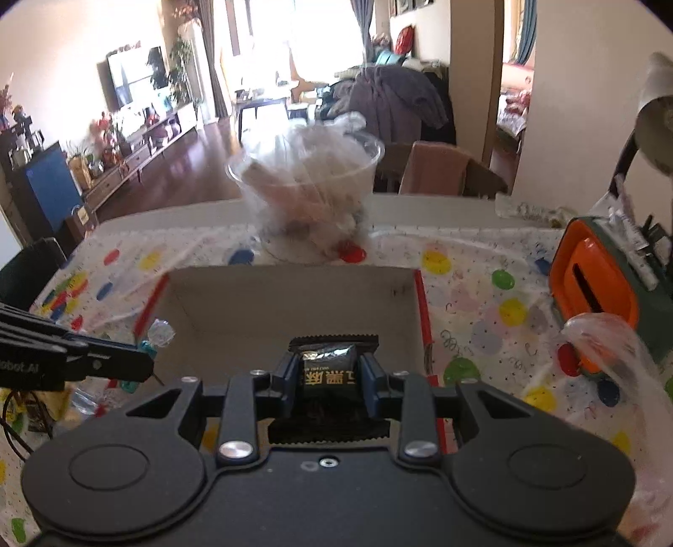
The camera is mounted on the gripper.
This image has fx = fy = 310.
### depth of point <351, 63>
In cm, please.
366.2 centimeters

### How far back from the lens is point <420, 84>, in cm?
149.2 centimeters

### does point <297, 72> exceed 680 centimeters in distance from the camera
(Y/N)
N

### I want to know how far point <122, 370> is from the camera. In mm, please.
136 millimeters

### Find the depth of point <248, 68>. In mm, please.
3690 millimeters

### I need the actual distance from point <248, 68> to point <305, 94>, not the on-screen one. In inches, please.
39.6 inches

